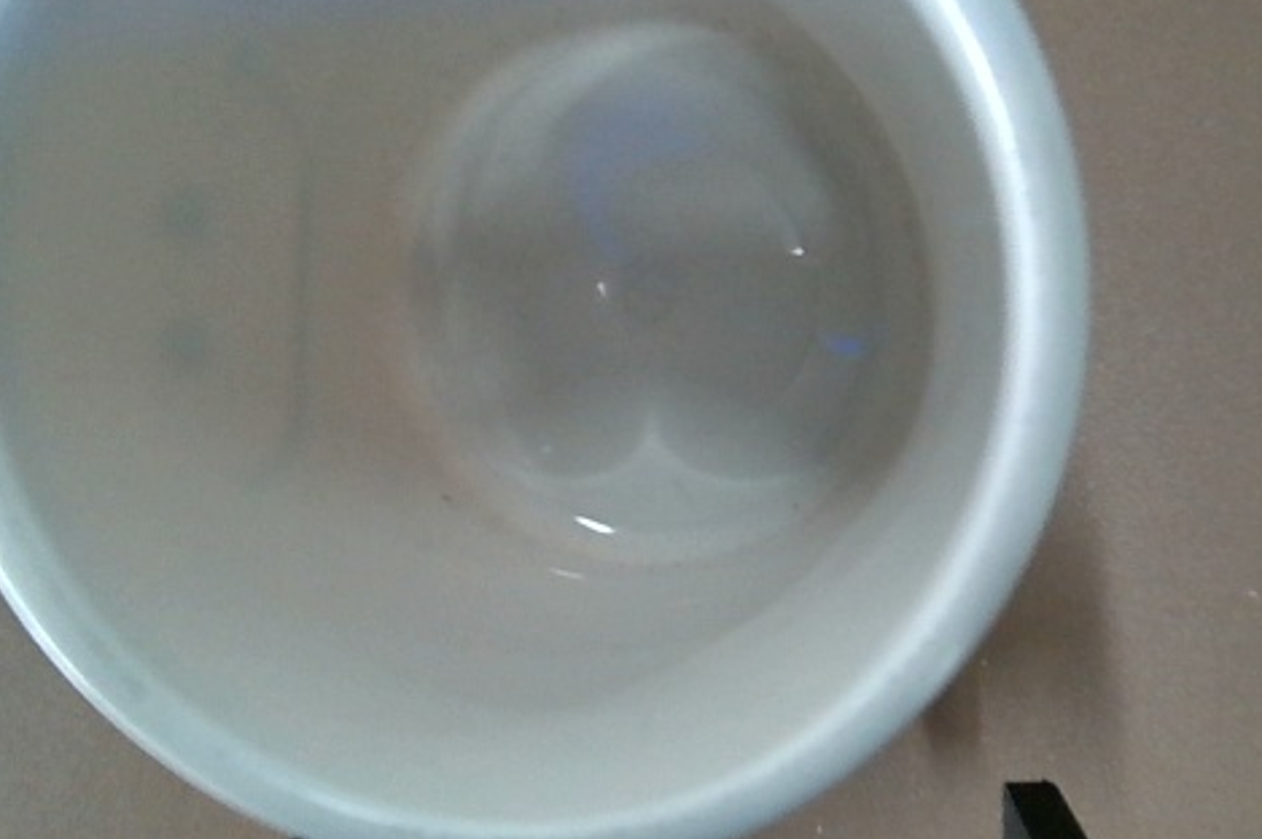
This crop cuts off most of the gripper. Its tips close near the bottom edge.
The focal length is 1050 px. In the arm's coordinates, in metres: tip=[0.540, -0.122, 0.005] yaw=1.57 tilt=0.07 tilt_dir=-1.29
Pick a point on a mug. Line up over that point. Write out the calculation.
Mug: pixel (480, 310)
Going straight down, the gripper lands at: (699, 799)
Gap right in the picture ≈ -0.036 m
Gap up in the picture ≈ 0.076 m
Picture right, in the arm's axes = (cos(yaw), sin(yaw)) = (cos(1.57), sin(1.57)) = (0.001, 1.000)
Picture up, in the arm's axes = (-sin(yaw), cos(yaw)) = (-1.000, 0.001)
Move = gap right · picture right + gap up · picture up = -0.036 · (0.001, 1.000) + 0.076 · (-1.000, 0.001) = (-0.076, -0.036) m
Goal = tip + move = (0.540, -0.122) + (-0.076, -0.036) = (0.464, -0.158) m
Distance to move = √((-0.076)² + (-0.036)²) = 0.084 m
Lined up to begin with (within 0.02 m)? 0.084 ≥ 0.02, so no
